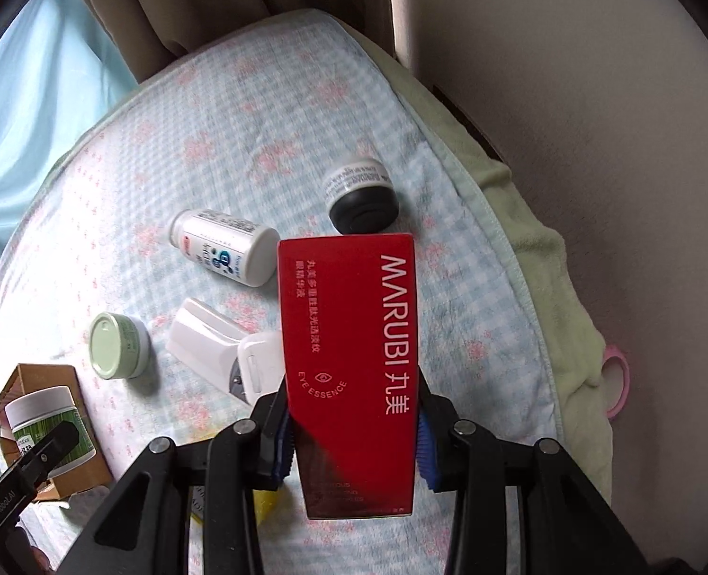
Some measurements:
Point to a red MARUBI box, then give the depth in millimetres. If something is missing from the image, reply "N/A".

(352,354), 85 mm

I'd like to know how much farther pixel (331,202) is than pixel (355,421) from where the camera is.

166 mm

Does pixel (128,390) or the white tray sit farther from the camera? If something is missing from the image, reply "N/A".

N/A

